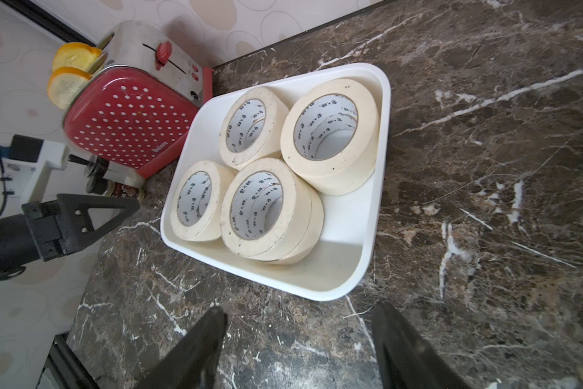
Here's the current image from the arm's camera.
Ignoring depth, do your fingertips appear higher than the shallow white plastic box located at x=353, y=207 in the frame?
no
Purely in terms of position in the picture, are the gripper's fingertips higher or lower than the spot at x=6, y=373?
higher
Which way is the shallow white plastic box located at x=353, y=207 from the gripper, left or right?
right
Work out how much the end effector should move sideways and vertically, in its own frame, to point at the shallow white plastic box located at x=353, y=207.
6.6 centimetres right, then 6.0 centimetres down
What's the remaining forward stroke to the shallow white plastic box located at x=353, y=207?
about 18.5 centimetres
